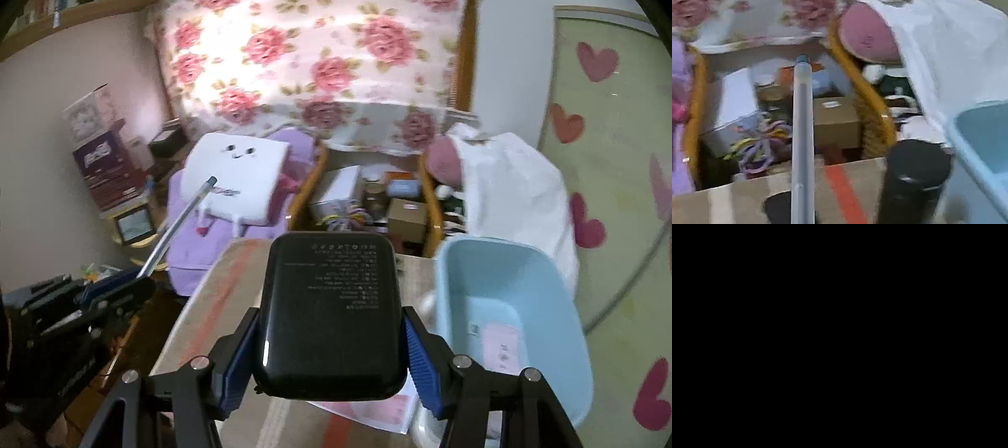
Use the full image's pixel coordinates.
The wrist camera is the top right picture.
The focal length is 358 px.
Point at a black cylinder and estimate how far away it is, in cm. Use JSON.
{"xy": [909, 211], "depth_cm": 33.0}
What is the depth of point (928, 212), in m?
0.333
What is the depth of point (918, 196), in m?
0.315
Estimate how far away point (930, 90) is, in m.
0.792
